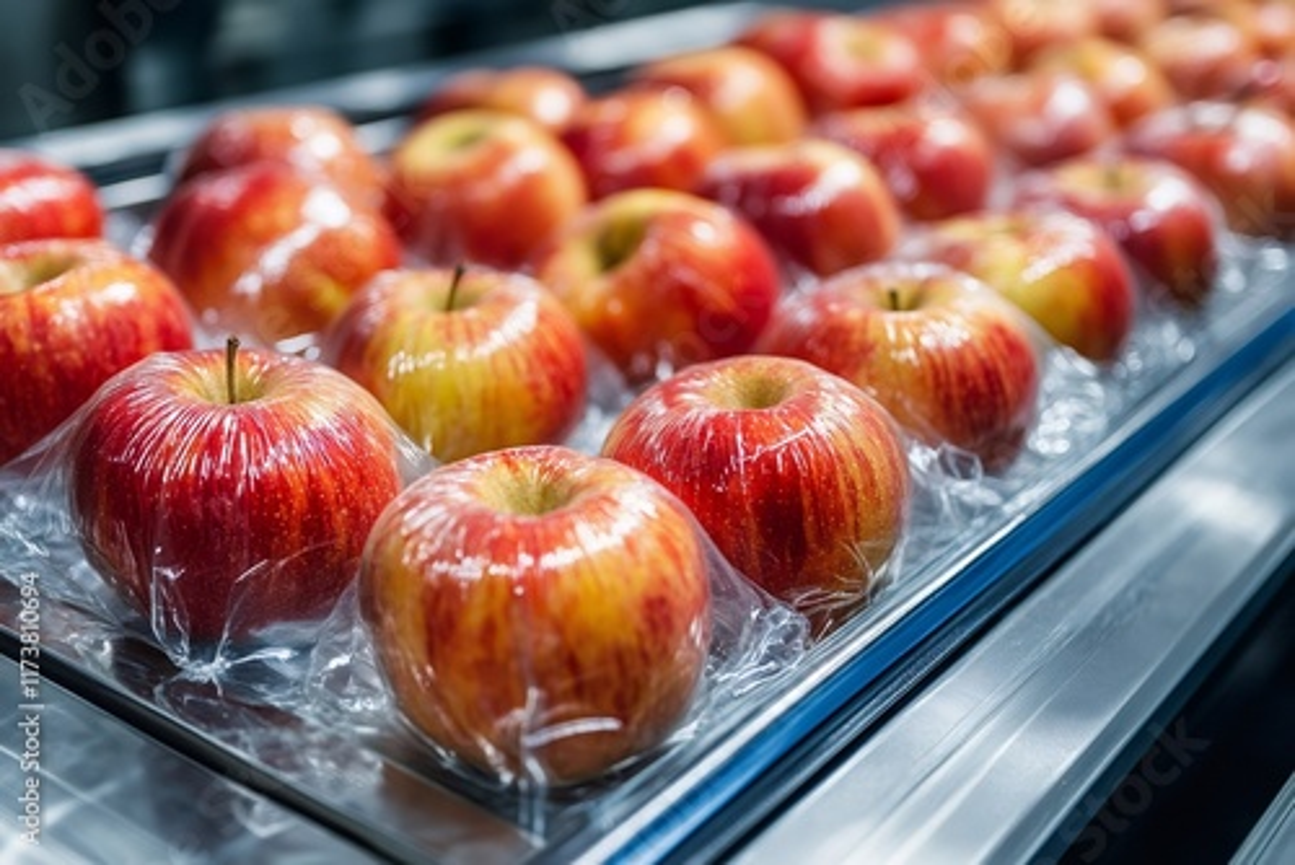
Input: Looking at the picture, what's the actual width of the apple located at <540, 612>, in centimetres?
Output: ~7.9cm
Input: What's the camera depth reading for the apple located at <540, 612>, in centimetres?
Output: ~51.4cm
